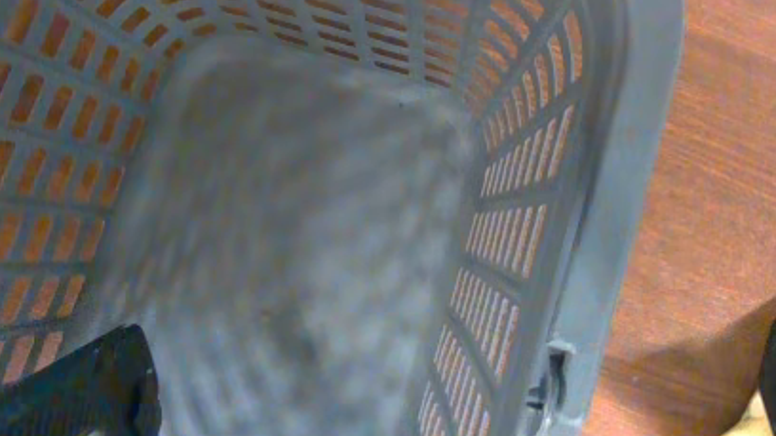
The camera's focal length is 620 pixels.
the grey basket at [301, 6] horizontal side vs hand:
left
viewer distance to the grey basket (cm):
36
